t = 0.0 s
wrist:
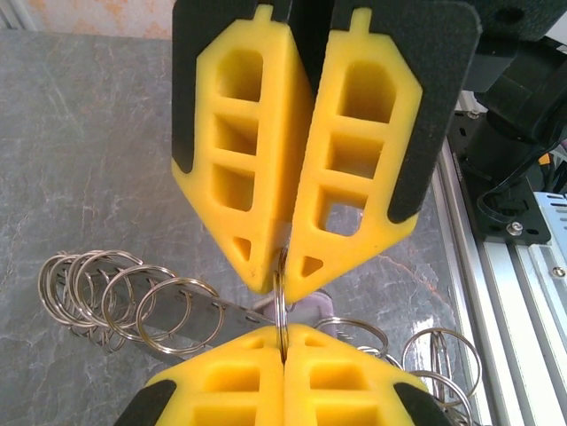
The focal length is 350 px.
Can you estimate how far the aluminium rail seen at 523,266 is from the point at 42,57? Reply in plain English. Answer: ~27.9 inches
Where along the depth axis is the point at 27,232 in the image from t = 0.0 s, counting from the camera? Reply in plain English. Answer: About 13.5 inches from the camera.
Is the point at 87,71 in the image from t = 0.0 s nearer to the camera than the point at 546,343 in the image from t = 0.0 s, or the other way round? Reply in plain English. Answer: Should be the point at 546,343 in the image from t = 0.0 s.
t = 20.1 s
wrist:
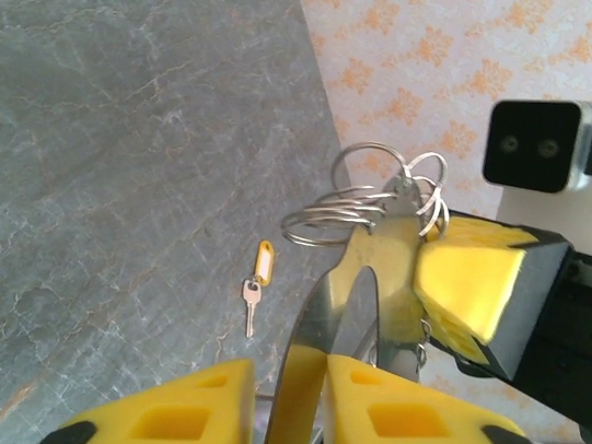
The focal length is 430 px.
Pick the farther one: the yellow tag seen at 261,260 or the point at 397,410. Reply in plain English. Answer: I think the yellow tag seen at 261,260.
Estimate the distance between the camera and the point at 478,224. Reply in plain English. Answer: About 7.3 inches.
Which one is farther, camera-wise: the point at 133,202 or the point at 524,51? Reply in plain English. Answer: The farther one is the point at 524,51.
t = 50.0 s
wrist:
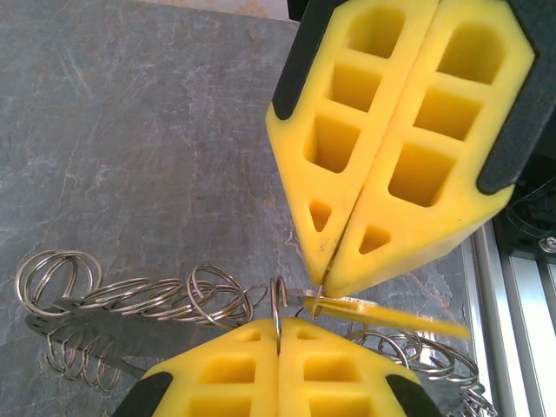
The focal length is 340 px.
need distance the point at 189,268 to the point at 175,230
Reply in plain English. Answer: That's roughly 1.5 inches.
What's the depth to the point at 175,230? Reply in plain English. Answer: Maybe 11.5 inches.
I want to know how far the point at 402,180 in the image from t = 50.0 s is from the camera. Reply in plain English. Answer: 2.9 inches or so.
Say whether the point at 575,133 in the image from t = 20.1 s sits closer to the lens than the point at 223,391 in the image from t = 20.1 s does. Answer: no
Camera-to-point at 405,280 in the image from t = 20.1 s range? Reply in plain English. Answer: 5.8 inches, roughly.
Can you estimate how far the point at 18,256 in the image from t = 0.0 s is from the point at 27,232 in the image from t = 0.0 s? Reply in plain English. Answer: Best guess: 1.1 inches.
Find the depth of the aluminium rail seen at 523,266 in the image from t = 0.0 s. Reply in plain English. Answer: About 12.7 inches.
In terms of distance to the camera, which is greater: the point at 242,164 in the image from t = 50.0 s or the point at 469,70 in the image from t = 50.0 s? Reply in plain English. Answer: I think the point at 242,164 in the image from t = 50.0 s.
